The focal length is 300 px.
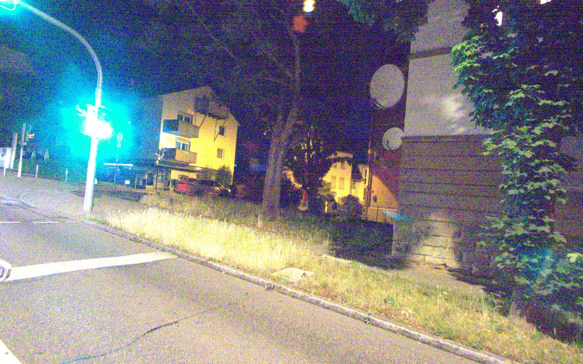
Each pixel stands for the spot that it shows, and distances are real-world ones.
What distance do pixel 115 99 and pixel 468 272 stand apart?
39.6 meters

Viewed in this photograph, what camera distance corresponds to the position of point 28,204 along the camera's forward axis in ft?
31.9

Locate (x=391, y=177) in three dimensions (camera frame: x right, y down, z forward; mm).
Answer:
(6756, -853, 20434)

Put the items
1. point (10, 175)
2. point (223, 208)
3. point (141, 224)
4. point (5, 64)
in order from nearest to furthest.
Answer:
point (141, 224)
point (223, 208)
point (5, 64)
point (10, 175)

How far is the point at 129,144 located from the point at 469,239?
110 feet

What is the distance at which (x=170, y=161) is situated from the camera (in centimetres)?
3038

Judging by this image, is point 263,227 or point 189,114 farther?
point 189,114

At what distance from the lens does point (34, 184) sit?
15.7 metres

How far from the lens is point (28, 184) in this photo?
15603mm

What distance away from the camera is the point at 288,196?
21.4 m

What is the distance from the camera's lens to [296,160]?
2445cm

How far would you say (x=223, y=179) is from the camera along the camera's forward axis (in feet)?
107

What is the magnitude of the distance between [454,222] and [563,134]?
3094 mm

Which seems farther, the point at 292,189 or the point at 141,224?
the point at 292,189

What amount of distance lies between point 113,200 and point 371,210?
1635cm

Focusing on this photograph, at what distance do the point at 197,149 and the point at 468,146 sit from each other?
3042 centimetres

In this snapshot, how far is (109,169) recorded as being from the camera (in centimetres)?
3383

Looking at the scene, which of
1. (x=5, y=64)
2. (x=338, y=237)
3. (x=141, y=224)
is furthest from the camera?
(x=5, y=64)

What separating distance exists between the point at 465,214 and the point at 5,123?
91.6 feet

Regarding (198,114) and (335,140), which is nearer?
(335,140)

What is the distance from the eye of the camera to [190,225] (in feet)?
25.5

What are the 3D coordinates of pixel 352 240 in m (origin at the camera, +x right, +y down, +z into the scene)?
(1.91, 1.55, 9.69)

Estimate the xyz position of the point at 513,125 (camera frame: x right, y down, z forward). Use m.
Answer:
(3.01, -0.85, 4.08)
